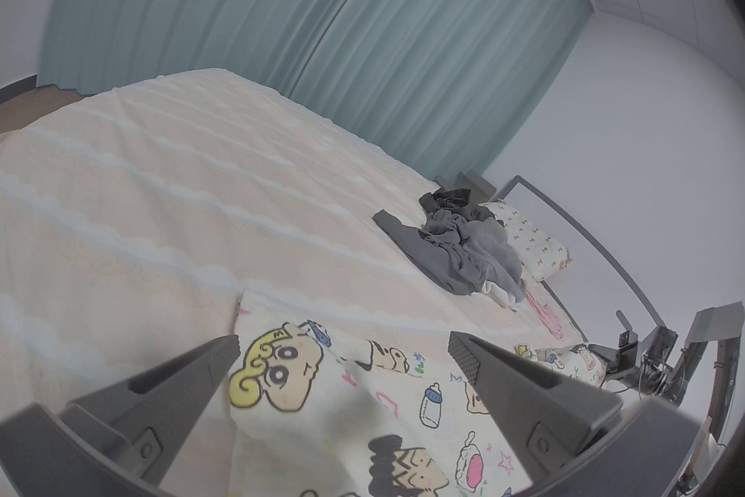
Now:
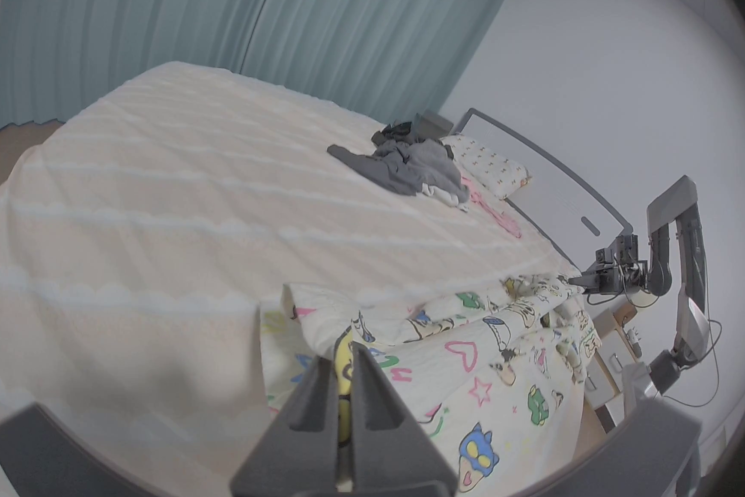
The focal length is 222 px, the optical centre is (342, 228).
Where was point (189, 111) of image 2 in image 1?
[207, 128]
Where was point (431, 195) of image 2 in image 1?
[487, 293]
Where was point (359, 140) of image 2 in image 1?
[408, 202]
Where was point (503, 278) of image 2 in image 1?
hidden
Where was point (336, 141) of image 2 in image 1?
[384, 203]
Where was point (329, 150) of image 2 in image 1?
[376, 218]
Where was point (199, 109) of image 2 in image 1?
[221, 128]
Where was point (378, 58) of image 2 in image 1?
[432, 109]
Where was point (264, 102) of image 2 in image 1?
[306, 135]
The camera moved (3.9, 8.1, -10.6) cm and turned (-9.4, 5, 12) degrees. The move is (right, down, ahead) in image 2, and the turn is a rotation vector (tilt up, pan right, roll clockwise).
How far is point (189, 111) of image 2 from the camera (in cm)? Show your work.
Same point in image 1: (207, 128)
Lens distortion: too large to triangulate
Depth ≈ 33.9 cm
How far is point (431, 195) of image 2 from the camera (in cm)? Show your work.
Same point in image 1: (487, 293)
Lens distortion: too large to triangulate
Depth ≈ 51.1 cm
